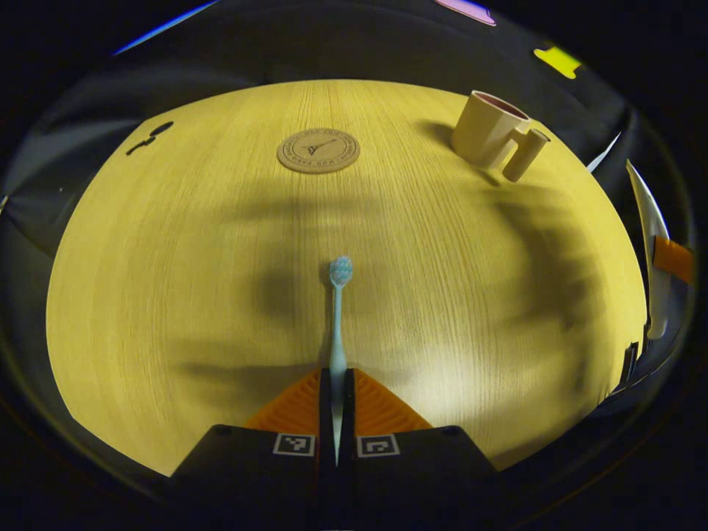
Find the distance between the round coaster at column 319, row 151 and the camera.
22.7 centimetres
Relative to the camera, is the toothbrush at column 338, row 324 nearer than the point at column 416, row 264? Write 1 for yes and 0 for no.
1
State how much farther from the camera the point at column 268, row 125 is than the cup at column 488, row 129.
6.8 centimetres
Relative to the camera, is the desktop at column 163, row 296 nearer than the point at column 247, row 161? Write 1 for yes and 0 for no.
1
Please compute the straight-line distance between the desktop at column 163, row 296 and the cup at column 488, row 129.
36.3 centimetres
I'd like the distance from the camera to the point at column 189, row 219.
18.1 centimetres
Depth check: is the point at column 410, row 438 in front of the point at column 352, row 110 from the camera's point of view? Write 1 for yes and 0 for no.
1
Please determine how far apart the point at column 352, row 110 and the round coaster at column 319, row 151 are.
13.3 centimetres
